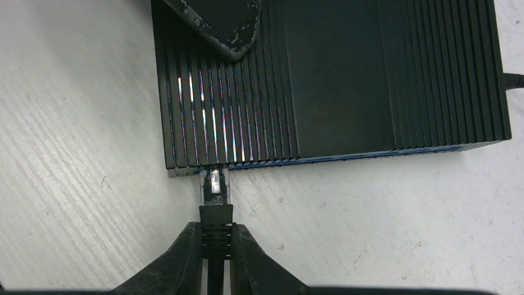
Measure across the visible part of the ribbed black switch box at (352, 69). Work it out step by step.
True size ~ 13.3 cm
Edge pixels: (158, 87), (500, 57)
Apparent size = sqrt((500 - 158)**2 + (87 - 57)**2) = 343 px
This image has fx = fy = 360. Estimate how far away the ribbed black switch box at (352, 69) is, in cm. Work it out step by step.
Depth = focal length * true size / apparent size = 360 * 13.3 / 343 = 14.0 cm
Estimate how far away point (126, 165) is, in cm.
15.4
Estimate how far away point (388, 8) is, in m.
0.136
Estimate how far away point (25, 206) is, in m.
0.149
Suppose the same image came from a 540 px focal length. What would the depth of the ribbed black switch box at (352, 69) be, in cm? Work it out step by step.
Depth = focal length * true size / apparent size = 540 * 13.3 / 343 = 20.9 cm
